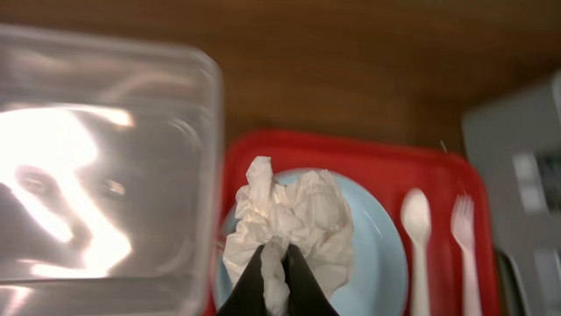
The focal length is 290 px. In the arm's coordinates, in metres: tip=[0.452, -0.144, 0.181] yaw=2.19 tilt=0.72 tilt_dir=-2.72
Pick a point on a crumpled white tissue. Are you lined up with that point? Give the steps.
Crumpled white tissue: at (289, 215)
Going straight down, the gripper lands at: (246, 240)
Error right in the image ≈ 0.005 m
Error up in the image ≈ 0.015 m
Image right, in the arm's axes = (cos(yaw), sin(yaw)) = (cos(2.19), sin(2.19)) = (-0.580, 0.814)
Image up, in the arm's axes = (-sin(yaw), cos(yaw)) = (-0.814, -0.580)
Move = error right * image right + error up * image up = 0.005 * (-0.580, 0.814) + 0.015 * (-0.814, -0.580) = (-0.015, -0.005) m
Target = tip + move = (0.452, -0.144) + (-0.015, -0.005) = (0.437, -0.149) m
Distance to move = sqrt((-0.015)^2 + (-0.005)^2) = 0.016 m
Lined up (within 0.02 m)? 0.016 < 0.02, so yes
